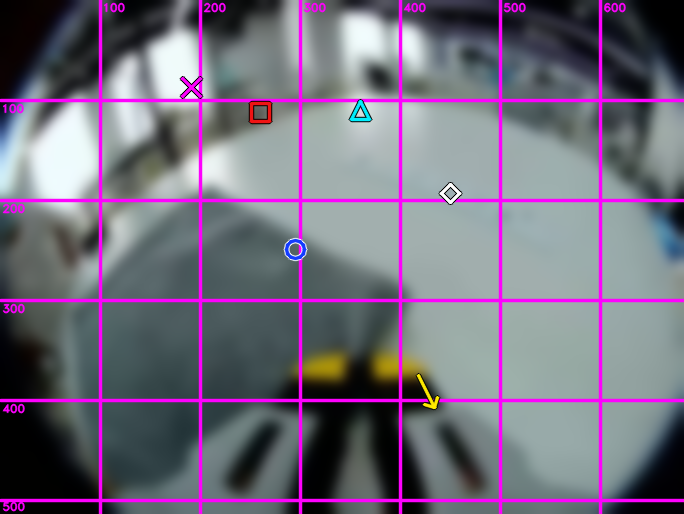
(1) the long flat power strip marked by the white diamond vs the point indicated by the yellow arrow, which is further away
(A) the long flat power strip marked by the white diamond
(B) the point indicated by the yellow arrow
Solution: A
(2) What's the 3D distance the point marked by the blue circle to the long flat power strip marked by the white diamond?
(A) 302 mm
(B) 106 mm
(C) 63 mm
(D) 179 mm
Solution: D
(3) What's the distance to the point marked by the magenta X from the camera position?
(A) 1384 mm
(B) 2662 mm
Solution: B
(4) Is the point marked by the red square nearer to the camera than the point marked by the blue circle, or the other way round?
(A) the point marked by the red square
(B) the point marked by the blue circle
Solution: B
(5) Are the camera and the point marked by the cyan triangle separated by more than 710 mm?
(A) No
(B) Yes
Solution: A
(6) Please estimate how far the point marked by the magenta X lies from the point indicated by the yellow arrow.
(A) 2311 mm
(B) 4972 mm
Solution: B
